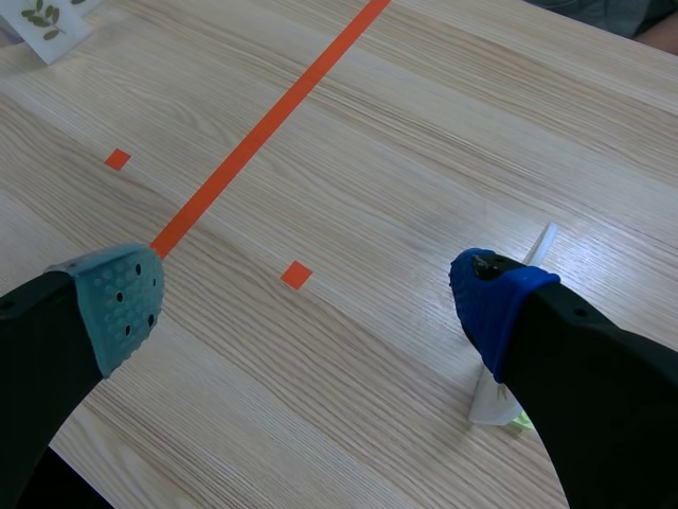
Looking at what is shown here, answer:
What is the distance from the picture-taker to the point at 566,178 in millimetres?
378

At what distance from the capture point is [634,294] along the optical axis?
1.098ft

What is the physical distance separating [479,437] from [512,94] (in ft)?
1.06

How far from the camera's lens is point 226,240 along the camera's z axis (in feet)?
1.20

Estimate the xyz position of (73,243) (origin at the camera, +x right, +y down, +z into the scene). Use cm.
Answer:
(-24.5, -0.8, 36.9)

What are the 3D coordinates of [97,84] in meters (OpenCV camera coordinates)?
(-0.267, -0.182, 0.442)

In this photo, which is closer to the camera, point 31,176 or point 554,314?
point 554,314

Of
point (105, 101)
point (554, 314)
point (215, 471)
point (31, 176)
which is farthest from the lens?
point (105, 101)

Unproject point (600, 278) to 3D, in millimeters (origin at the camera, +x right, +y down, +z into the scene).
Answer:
(212, 21, 341)

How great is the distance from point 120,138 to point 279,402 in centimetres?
30.5

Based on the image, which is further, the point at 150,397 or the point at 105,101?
the point at 105,101

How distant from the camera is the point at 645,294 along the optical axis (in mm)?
334

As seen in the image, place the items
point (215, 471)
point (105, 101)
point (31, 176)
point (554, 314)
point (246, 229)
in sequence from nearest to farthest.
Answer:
1. point (554, 314)
2. point (215, 471)
3. point (246, 229)
4. point (31, 176)
5. point (105, 101)

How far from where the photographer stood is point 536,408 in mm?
90

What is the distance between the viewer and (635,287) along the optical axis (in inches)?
13.24

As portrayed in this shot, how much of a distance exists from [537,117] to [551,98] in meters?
0.03

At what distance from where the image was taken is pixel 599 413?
0.07 m

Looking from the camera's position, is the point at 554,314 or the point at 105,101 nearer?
the point at 554,314

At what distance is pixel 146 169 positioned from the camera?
39.8 cm

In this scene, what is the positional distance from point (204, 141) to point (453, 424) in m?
0.34

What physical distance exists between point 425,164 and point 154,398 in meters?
0.30

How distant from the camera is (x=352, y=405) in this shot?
311mm

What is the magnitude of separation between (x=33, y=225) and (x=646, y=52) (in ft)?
2.09
